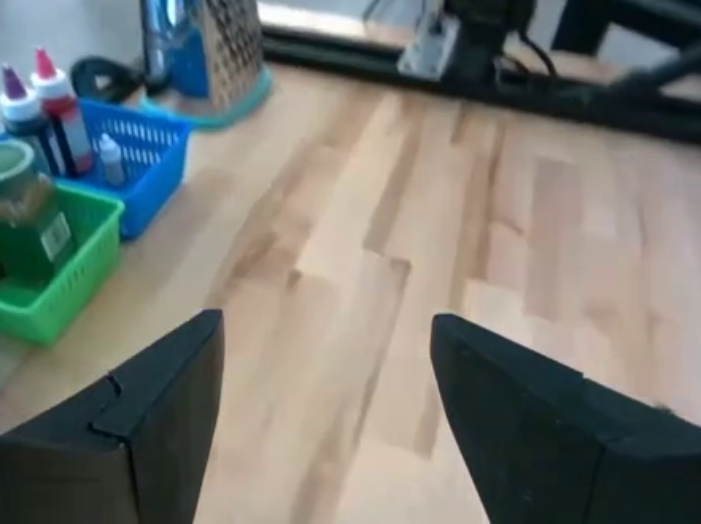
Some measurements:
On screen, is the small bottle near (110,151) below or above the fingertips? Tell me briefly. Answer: In the image, the small bottle near (110,151) is above the fingertips.
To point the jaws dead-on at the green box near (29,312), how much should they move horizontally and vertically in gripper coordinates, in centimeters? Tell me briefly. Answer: It's 16.4 cm left and 8.9 cm down.
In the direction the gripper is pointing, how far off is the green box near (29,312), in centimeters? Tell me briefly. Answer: About 18.0 cm.
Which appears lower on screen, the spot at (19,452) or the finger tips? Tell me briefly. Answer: The spot at (19,452) is lower in the photo.
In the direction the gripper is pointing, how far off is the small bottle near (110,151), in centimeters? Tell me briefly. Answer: About 36.1 cm.
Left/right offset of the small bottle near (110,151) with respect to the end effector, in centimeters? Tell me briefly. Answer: From here, 16.5 cm left.
